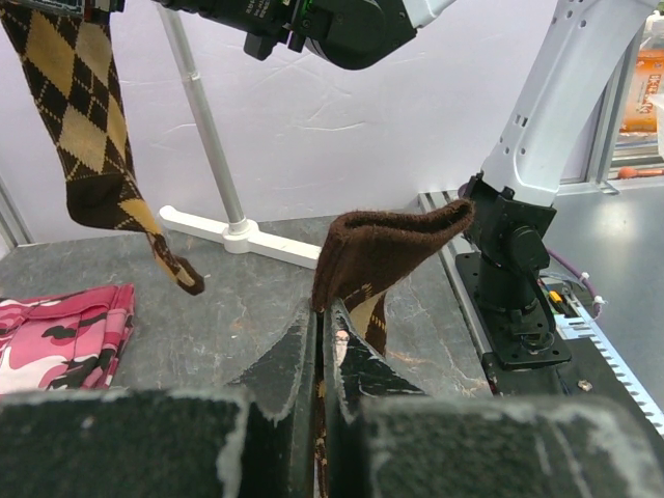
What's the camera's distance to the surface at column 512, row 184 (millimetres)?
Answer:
416 millimetres or so.
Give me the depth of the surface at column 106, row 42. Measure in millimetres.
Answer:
Maybe 256 millimetres.
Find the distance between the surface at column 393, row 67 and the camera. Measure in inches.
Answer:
The depth is 27 inches.
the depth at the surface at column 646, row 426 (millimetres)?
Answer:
Roughly 371 millimetres from the viewpoint.
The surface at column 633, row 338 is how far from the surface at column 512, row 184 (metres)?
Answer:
Around 0.21 metres.
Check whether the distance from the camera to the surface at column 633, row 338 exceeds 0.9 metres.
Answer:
no
